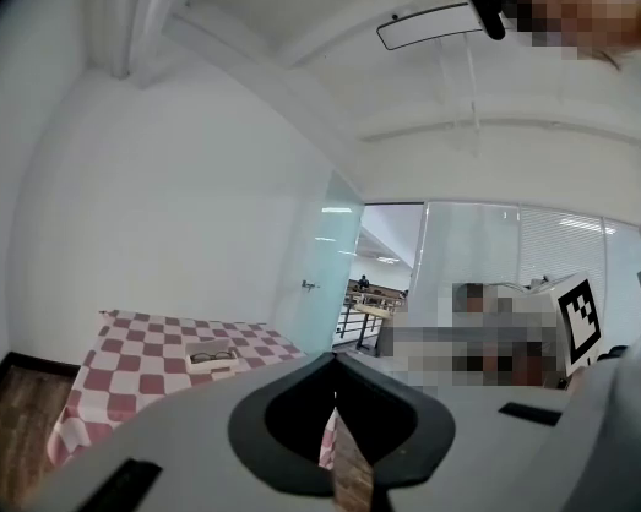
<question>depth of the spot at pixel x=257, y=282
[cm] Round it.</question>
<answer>Approximately 164 cm.</answer>
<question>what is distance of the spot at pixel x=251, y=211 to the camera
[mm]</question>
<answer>Approximately 1533 mm.</answer>
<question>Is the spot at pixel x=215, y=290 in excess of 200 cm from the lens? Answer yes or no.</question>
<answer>No.</answer>
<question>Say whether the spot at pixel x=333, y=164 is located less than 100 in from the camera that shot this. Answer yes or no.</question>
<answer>Yes.</answer>
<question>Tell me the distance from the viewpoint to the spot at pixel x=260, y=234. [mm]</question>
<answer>Approximately 1616 mm.</answer>
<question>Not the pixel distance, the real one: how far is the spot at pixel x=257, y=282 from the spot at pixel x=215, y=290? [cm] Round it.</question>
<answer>Approximately 39 cm.</answer>
